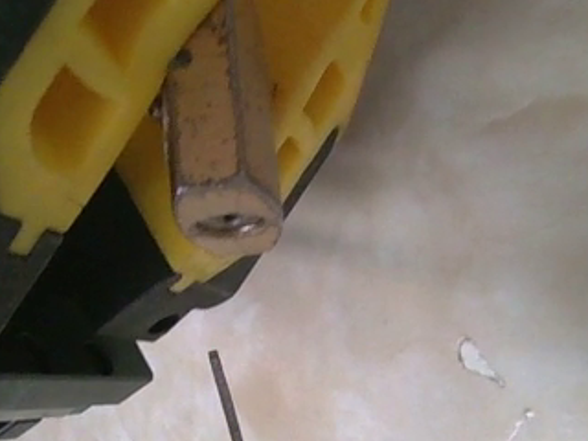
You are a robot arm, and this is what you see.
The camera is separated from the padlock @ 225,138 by 7.9 centimetres.
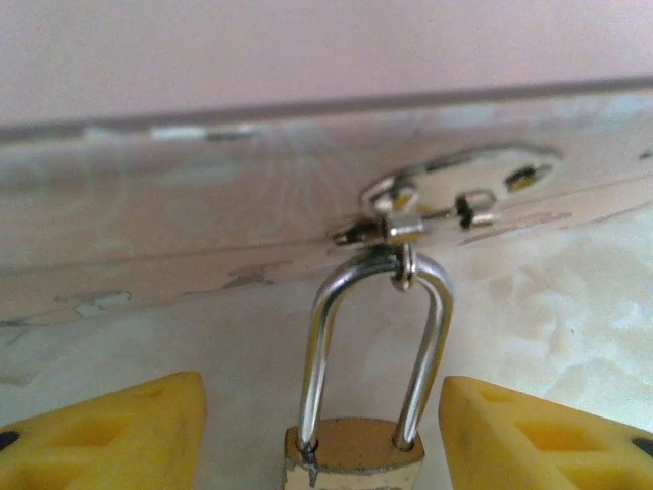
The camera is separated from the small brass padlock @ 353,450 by 8.4 centimetres.
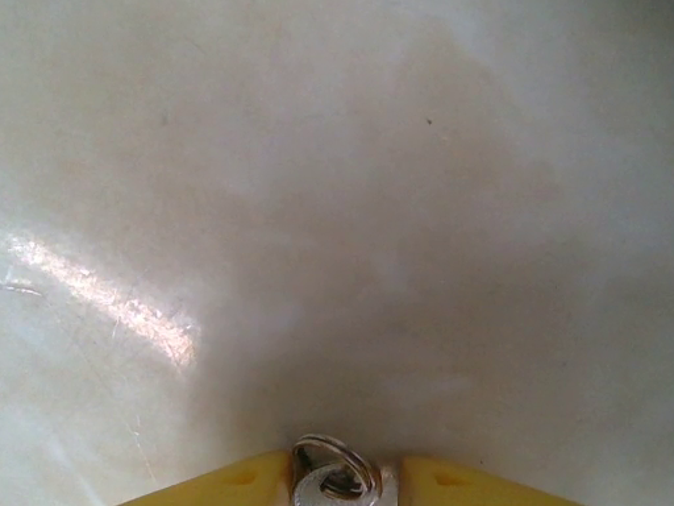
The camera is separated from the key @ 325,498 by 9.1 centimetres.
